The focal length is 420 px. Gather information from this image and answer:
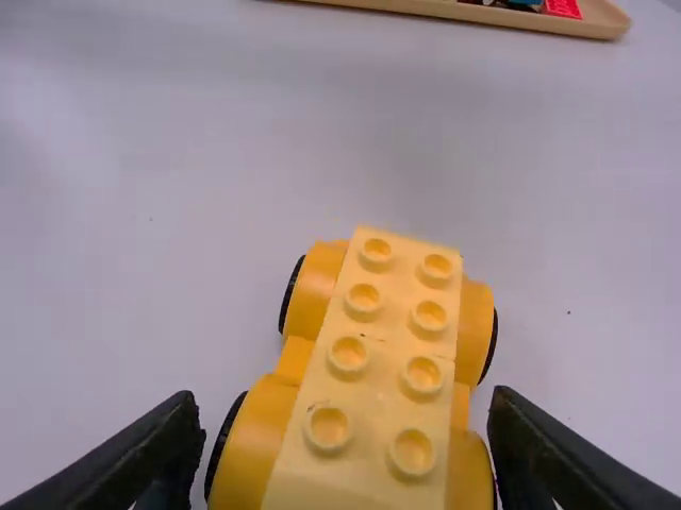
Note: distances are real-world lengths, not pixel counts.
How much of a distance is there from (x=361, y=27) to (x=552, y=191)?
0.222 metres

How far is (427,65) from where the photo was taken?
0.302m

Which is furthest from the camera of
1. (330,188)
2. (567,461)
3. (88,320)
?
(330,188)

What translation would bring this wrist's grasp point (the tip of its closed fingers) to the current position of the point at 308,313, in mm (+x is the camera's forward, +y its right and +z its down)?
(17, -10, -20)

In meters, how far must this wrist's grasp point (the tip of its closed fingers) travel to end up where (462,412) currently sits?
0.028

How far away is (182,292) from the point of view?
5.75 inches

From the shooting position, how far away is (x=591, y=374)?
0.142m

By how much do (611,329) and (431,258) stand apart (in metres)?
0.093

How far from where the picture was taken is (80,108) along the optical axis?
21.6cm

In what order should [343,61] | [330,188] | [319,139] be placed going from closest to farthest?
[330,188] → [319,139] → [343,61]

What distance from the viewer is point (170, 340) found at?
133 millimetres

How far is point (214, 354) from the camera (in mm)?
132

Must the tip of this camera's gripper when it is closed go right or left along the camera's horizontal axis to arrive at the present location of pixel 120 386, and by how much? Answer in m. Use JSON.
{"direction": "left", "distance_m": 0.066}

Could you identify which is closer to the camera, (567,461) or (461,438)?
(567,461)

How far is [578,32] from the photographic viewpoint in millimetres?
378

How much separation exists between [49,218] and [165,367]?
0.282 feet

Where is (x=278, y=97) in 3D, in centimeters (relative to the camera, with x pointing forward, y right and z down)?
(24.6, -3.8, -9.6)

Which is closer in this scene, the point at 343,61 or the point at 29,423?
the point at 29,423

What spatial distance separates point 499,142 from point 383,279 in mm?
171

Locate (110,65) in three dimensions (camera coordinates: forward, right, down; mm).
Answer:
(250, -140, -118)

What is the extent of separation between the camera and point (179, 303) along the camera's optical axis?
0.469ft

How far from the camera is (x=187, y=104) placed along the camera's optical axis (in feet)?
0.753

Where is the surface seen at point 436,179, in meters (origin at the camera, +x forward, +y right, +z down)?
(0.208, 0.047, -0.040)

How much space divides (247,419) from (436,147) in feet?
0.608

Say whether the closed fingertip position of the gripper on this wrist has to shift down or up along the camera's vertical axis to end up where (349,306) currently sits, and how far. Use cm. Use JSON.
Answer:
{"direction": "up", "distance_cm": 2.4}

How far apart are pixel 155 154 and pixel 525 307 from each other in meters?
0.177

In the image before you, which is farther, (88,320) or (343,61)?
(343,61)
